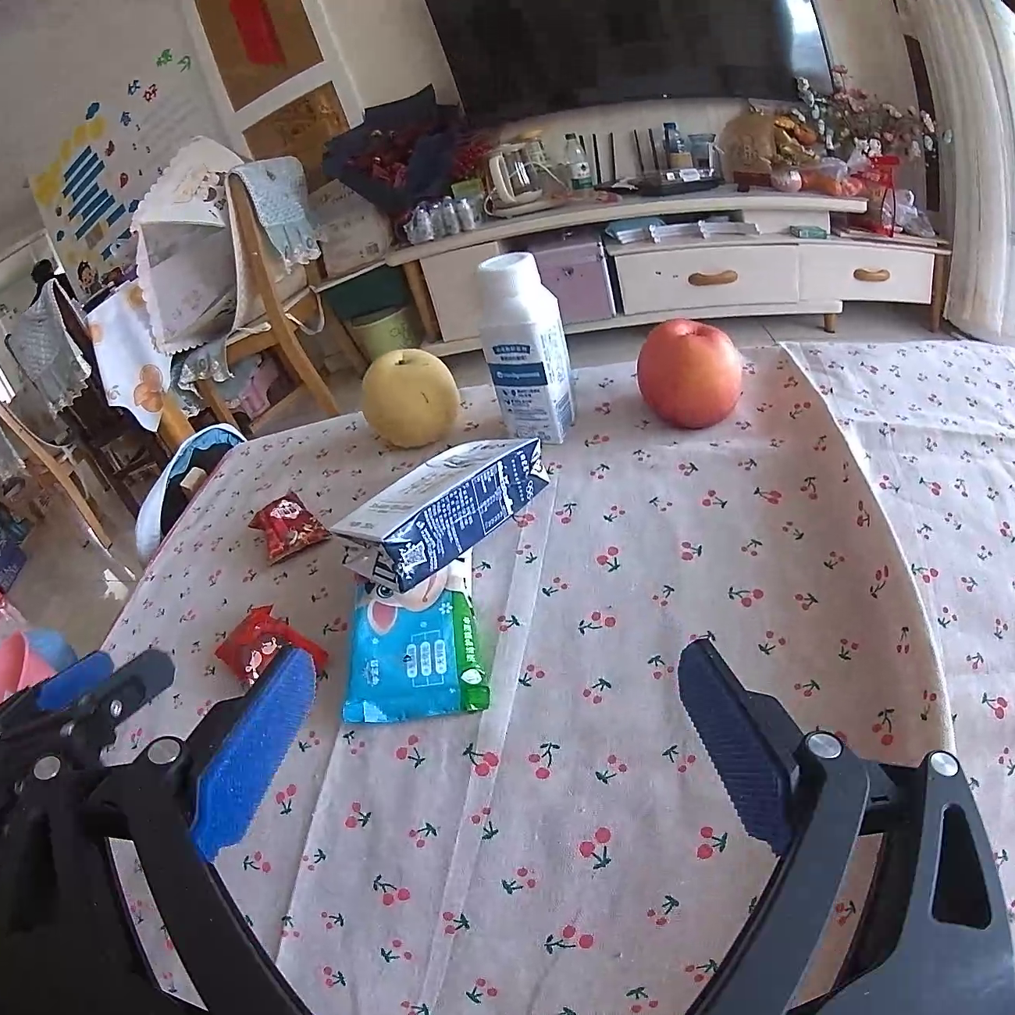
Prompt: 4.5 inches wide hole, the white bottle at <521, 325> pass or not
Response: yes

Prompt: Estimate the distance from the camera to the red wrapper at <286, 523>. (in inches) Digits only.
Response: 13

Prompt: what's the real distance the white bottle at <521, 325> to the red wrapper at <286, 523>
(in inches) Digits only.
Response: 9

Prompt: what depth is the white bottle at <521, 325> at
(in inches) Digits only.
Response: 11

